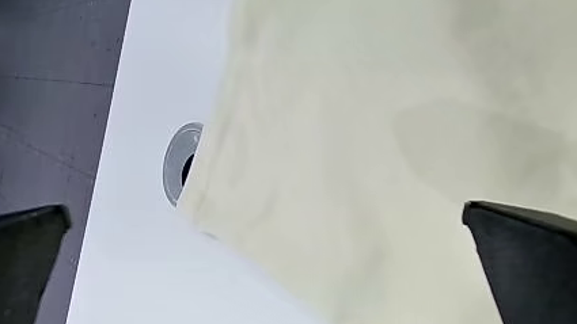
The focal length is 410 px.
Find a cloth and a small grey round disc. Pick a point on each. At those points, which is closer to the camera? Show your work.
Cloth: pixel (462, 33), depth ≈ 16.6 cm
Small grey round disc: pixel (183, 143), depth ≈ 31.2 cm
Compare the depths: 16.6 < 31.2
Closer: cloth
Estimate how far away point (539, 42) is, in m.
0.14
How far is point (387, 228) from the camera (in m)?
0.18
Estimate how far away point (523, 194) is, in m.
0.14
